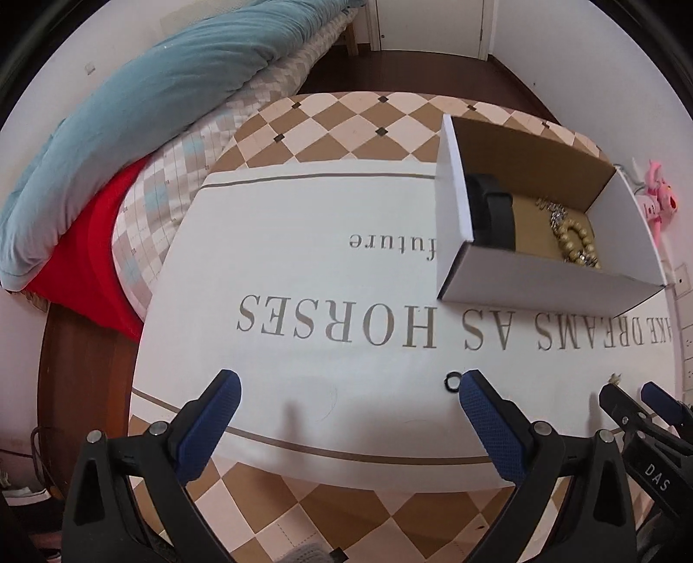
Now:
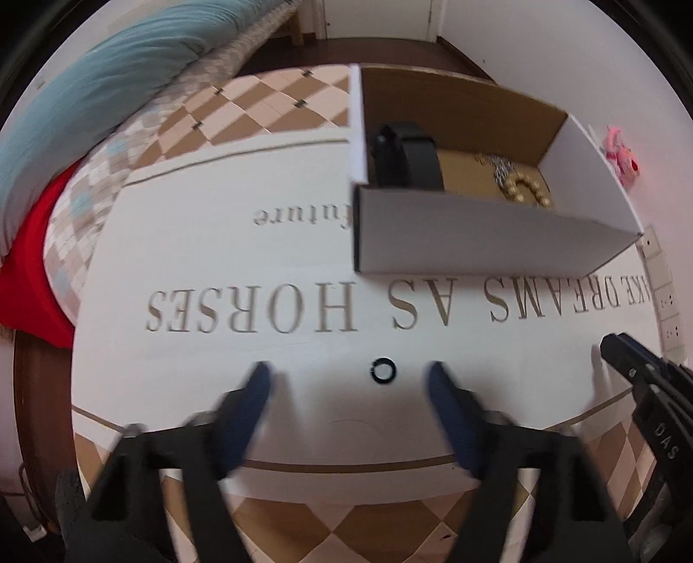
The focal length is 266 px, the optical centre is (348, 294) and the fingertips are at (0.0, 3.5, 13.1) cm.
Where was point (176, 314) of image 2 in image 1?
[270, 318]
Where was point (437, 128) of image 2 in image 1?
[508, 176]
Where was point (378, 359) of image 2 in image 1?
[451, 372]
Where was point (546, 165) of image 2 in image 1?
[593, 212]
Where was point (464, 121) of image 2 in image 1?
[529, 172]
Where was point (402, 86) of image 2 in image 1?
[483, 138]
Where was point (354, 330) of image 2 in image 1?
[434, 347]
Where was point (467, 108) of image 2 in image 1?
[534, 161]
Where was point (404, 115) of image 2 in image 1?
[484, 166]
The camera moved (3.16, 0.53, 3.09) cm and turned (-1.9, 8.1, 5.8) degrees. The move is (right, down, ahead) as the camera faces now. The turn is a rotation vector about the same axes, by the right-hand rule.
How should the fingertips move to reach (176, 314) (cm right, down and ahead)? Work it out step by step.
Match in image 1: (270, 318)
Lens distortion: too large to triangulate
Estimated depth ≈ 14.6 cm
Right of the camera ≈ -11.2 cm
Down from the camera ≈ 1.3 cm
From the fingertips = (right, down, depth) − fingertips = (-11.2, 1.3, 14.6) − (0.0, 3.5, 13.1) = (-11.2, -2.2, 1.5) cm
If I closed now, would that point be between the fingertips? no
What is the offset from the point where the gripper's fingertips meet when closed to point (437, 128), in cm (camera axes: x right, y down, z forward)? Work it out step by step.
Match in image 1: (508, 176)
Lens distortion: large, but it has little effect on this depth
With the camera's turn undone = (508, 176) rotated by (1.9, -8.1, -5.8) degrees = (450, 161)
Disparity in y = 161 − 128 = 33 px
Pixels from centre = 161 − 294 = -133 px
Depth = (focal length × move down − pixels from centre × move ahead) / disparity = (266 × 0.53 − (-133) × 3.09) / 33 = (140.98 − (-410.97)) / 33 = 551.95 / 33 = 16.7 cm
Right of the camera ≈ 6.8 cm
Down from the camera ≈ -12.8 cm
From the fingertips = (right, down, depth) − fingertips = (6.8, -12.8, 16.7) − (0.0, 3.5, 13.1) = (6.8, -16.3, 3.6) cm
If I closed now, would that point be between the fingertips? no
